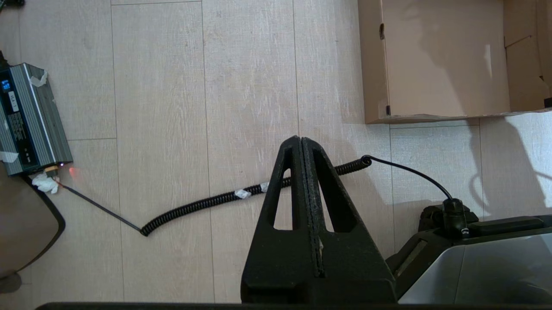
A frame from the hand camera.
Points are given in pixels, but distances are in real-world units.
The spot at pixel [462, 257] and the spot at pixel [499, 125] sit about 430mm from each other.
As the crow flies, the spot at pixel [343, 144] to the spot at pixel [237, 43] is 339mm.
Measured point to point, the spot at pixel [42, 38] and the spot at pixel [465, 226] are 929mm apart.
From the lens, the spot at pixel [42, 38] is about 640mm away.
From the lens, the spot at pixel [529, 105] is about 596mm away.
In camera coordinates, the spot at pixel [343, 144] has a depth of 648mm.
In this image, the depth of the spot at pixel [237, 43] is roughly 650mm.
